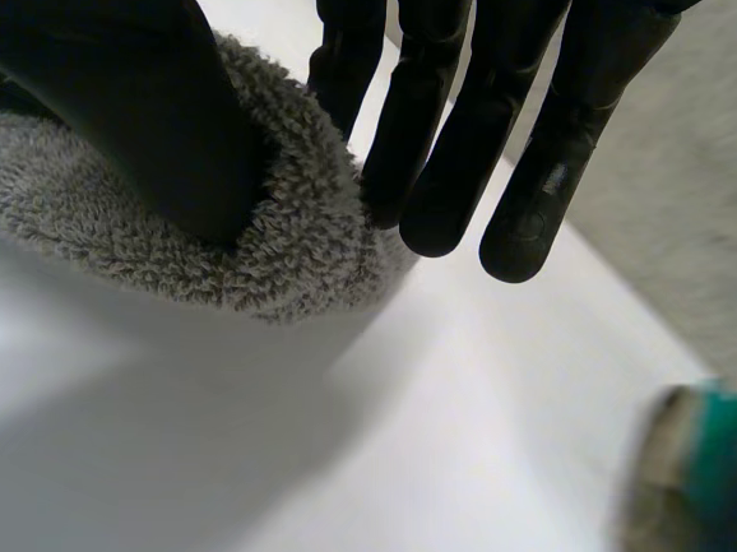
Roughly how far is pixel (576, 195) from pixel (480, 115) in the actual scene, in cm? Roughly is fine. Around 55 cm, point to point.
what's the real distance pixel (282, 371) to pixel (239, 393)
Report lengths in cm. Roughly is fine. 2 cm or so.
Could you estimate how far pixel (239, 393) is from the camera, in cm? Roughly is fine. Its depth is about 17 cm.
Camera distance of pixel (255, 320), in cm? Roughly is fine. That's 19 cm.
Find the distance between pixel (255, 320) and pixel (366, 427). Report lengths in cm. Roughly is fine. 6 cm
